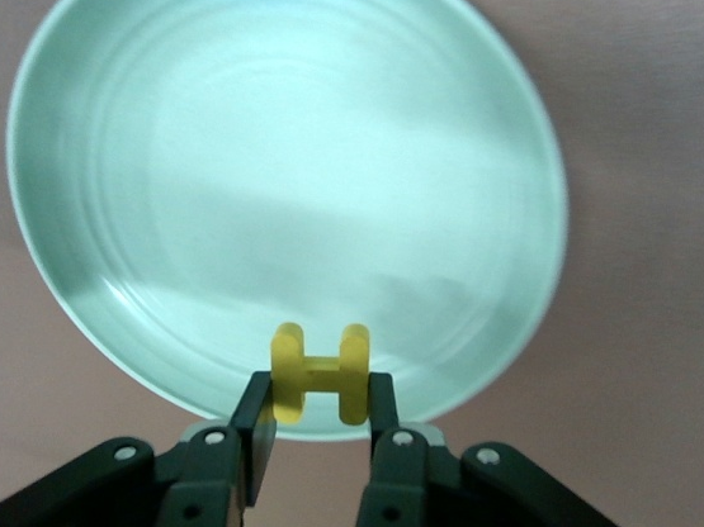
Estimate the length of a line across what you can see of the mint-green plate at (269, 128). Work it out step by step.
Real size ~ 19.1 cm
Edges: (10, 162), (564, 176)
Size in pixels = sqrt((564 - 10)**2 + (176 - 162)**2) = 554 px
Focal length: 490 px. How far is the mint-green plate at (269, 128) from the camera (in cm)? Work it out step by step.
Distance = focal length * real size / size in pixels = 490 * 19.1 / 554 = 16.9 cm
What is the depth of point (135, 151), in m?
0.19
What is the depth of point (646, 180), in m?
0.18
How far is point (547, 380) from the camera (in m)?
0.22
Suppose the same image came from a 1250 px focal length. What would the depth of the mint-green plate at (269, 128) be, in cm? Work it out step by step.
Distance = focal length * real size / size in pixels = 1250 * 19.1 / 554 = 43.1 cm
